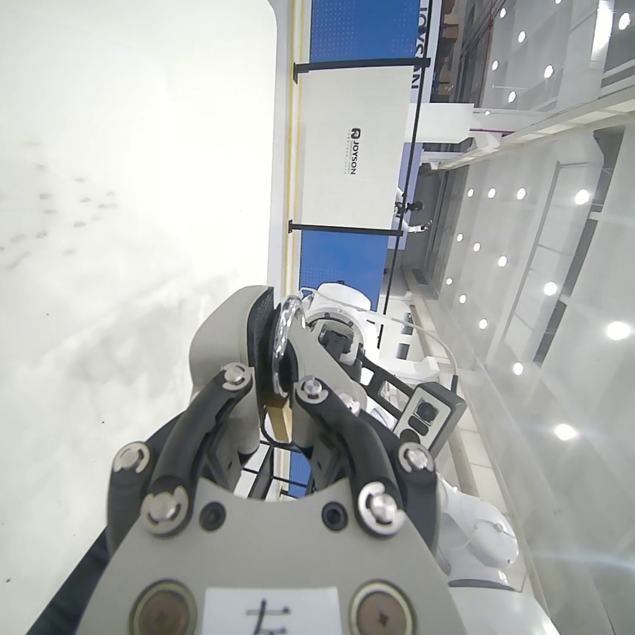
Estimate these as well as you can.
Prompt: With the gripper opened to 2.4 meters, will the white banner at <353, 111> fit between the fingers?
Response: Yep

Prompt: Please determine how far apart the white banner at <353, 111> and the white label at <233, 611> are. Use a full sentence.
Response: Measured in 3D, the distance from the white banner at <353, 111> to the white label at <233, 611> is 3.53 meters.

Prompt: Looking at this photo, what's the depth of the white label at <233, 611>? Use a full sentence.
Response: From the lens, the white label at <233, 611> is about 0.05 meters away.

